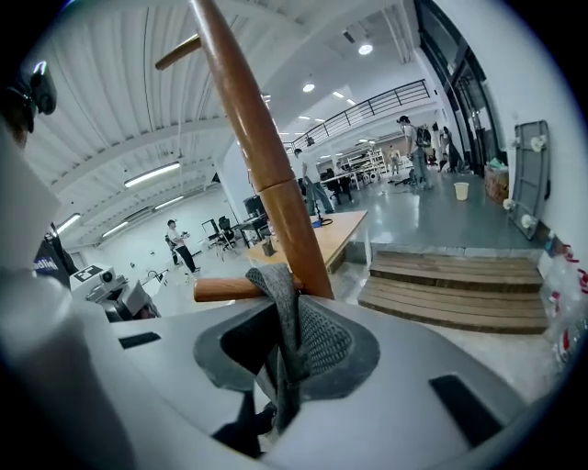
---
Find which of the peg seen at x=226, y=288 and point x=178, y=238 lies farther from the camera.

point x=178, y=238

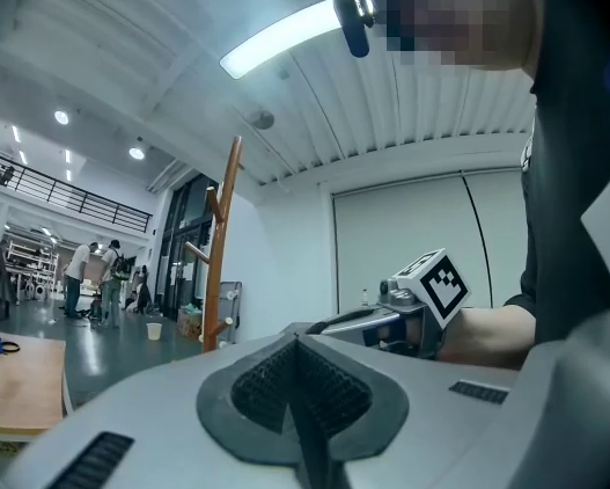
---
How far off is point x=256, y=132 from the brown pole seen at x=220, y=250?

179.1 cm

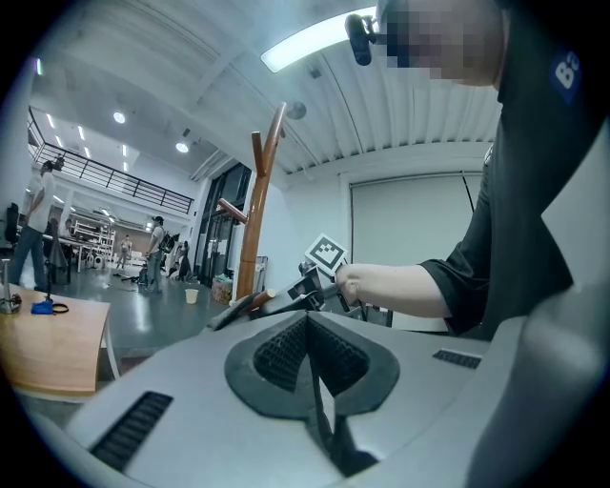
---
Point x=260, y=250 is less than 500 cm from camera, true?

yes

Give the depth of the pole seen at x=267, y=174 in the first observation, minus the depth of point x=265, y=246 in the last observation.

-235.6 cm

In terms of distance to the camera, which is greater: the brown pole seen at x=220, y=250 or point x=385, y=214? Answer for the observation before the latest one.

point x=385, y=214

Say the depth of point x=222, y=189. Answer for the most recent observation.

403.9 cm

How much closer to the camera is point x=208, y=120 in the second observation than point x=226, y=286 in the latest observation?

118.9 cm

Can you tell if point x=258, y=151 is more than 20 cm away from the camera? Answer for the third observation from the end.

no

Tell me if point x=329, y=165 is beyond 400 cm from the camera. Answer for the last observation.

no

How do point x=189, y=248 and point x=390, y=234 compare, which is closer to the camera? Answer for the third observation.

point x=390, y=234

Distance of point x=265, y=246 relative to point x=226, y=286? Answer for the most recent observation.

119.8 cm

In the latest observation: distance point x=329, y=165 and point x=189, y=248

472.0 cm

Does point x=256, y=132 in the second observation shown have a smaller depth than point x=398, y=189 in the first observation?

yes

